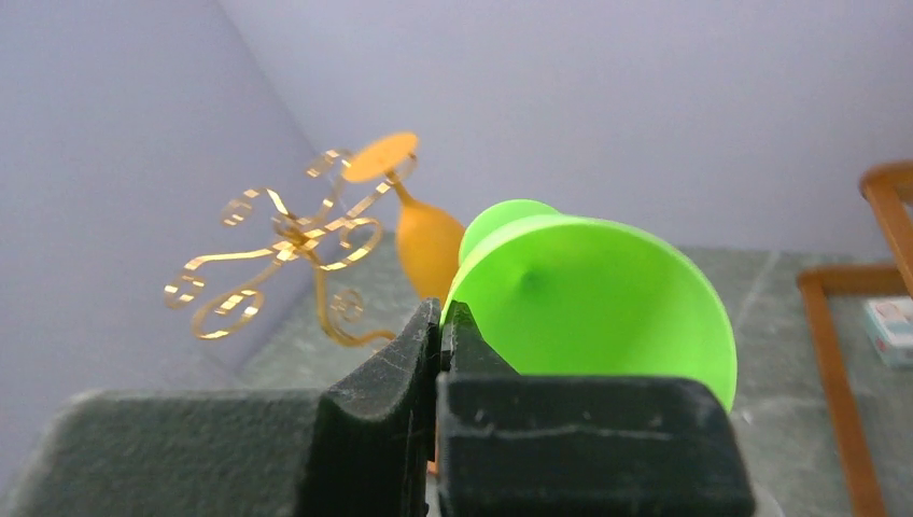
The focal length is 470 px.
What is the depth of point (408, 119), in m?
0.761
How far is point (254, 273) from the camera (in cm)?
85.5
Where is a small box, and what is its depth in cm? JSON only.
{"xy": [888, 311], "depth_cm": 45.4}
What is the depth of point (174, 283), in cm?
74.2
